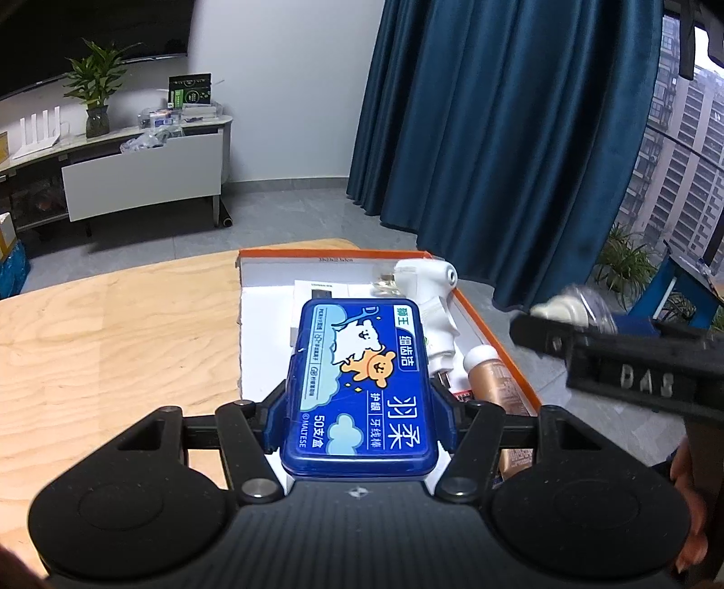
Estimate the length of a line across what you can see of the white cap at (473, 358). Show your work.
Physical size ≈ 3.2 cm
Opposite edges: (462, 364), (495, 348)
Size in the image = √((495 - 462)² + (364 - 348)²) = 37 px
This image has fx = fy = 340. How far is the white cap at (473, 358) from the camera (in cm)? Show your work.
Depth = focal length · physical size / size in the image = 340 · 3.2 / 37 = 29.4 cm
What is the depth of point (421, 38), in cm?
111.3
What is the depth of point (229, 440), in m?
0.079
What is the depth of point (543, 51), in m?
0.716
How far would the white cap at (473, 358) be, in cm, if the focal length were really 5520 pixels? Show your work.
Depth = focal length · physical size / size in the image = 5520 · 3.2 / 37 = 477.4 cm
